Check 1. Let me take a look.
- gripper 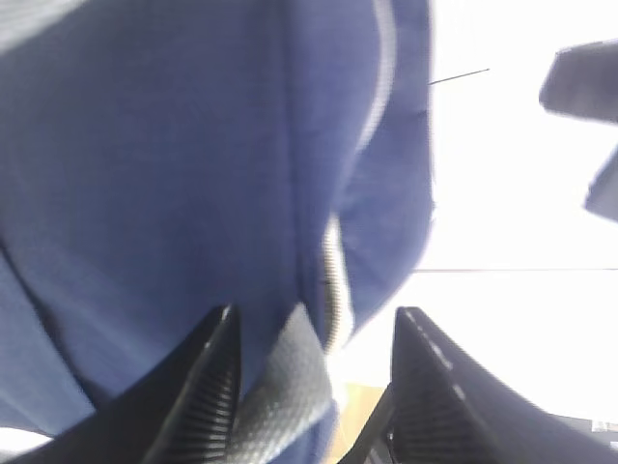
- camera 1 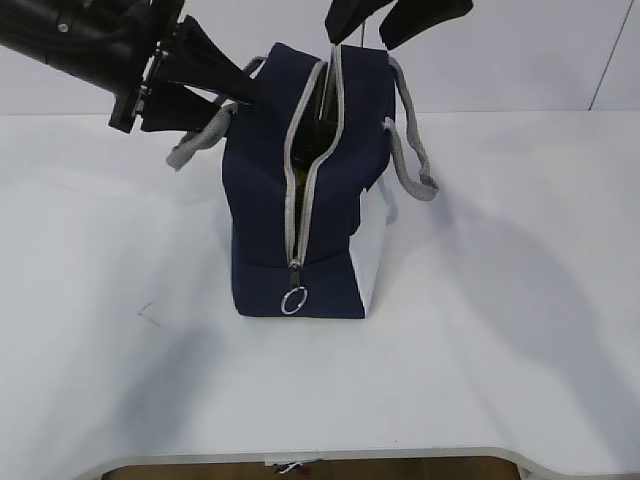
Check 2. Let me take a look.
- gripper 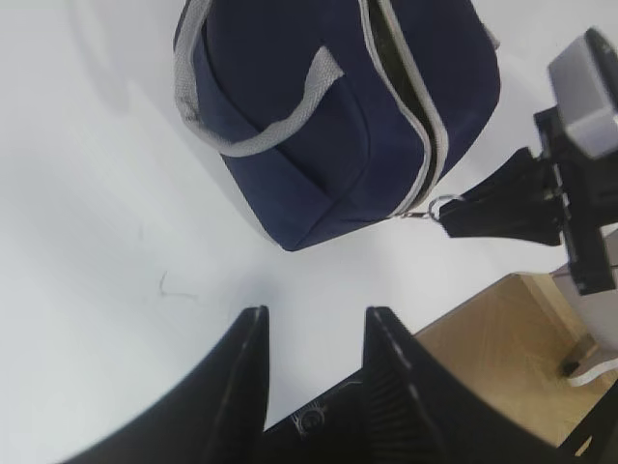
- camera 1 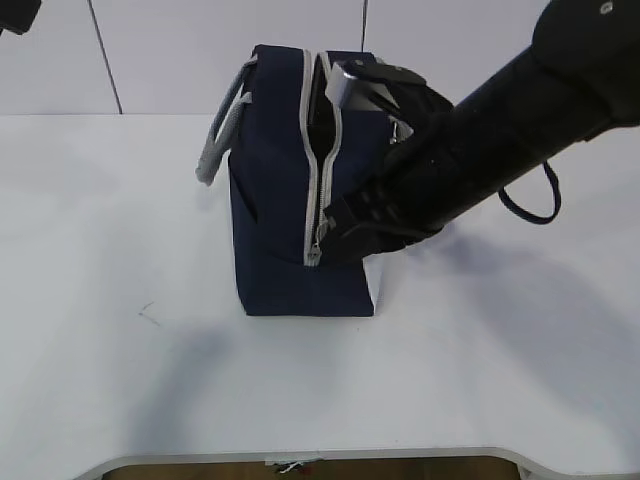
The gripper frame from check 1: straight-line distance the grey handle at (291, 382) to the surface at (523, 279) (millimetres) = 838
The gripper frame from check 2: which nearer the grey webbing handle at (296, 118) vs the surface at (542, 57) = grey webbing handle at (296, 118)
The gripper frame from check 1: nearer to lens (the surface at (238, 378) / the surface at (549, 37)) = surface at (238, 378)
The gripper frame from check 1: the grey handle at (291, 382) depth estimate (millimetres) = 112
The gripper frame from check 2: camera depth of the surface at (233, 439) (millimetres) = 73
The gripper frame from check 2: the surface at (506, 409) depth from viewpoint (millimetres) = 1367
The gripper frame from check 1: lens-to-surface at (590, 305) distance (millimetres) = 811
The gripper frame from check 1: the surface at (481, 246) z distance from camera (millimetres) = 868
